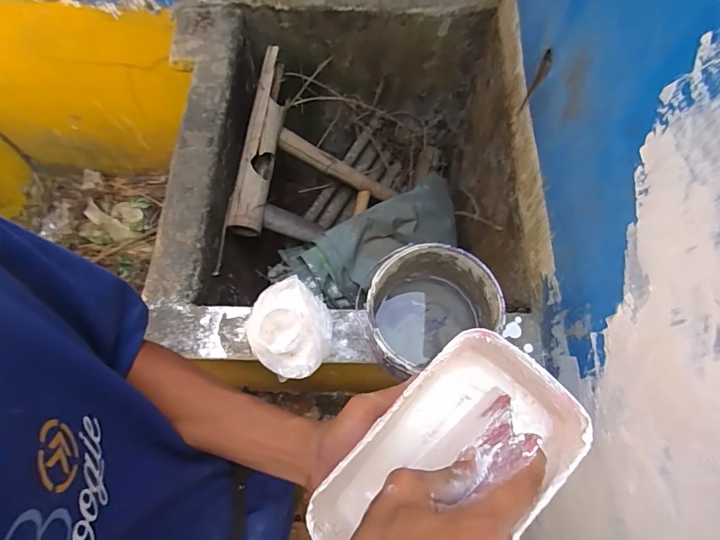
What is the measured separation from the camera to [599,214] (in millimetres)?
584

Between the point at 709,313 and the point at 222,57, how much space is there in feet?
3.47

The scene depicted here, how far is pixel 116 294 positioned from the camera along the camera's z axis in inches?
14.28

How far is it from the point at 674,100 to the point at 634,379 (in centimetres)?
29.9

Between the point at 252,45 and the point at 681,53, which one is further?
the point at 252,45

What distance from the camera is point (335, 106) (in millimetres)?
1369

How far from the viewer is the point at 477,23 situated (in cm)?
112.2

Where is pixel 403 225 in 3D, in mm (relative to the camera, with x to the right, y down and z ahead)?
(115, -116, 1145)

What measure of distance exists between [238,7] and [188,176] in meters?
0.50

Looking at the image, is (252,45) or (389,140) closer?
(252,45)

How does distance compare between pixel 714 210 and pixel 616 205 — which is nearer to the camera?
pixel 714 210

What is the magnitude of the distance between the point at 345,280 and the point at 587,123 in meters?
0.64

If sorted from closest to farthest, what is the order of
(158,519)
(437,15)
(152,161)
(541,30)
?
1. (158,519)
2. (541,30)
3. (437,15)
4. (152,161)

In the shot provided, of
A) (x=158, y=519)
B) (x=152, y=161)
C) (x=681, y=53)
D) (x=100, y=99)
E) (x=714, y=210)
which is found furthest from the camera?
(x=152, y=161)

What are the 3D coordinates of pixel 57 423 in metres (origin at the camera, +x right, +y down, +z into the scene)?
(-0.179, 0.090, 0.258)

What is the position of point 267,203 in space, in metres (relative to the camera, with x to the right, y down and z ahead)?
(-0.221, -0.159, 1.042)

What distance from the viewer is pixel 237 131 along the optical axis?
3.494ft

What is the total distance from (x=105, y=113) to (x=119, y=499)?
1.48 meters

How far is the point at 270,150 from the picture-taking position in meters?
1.04

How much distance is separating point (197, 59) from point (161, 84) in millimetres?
366

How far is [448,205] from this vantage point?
131.4 cm

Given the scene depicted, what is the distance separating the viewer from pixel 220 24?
1067 millimetres

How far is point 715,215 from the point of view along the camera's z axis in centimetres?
38.6
